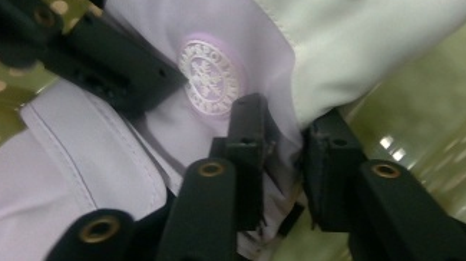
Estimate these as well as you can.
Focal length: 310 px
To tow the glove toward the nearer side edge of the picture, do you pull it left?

no

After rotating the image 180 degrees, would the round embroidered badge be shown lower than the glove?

no

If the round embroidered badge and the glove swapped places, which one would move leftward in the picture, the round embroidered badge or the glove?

the glove

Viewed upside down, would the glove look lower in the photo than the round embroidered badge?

yes

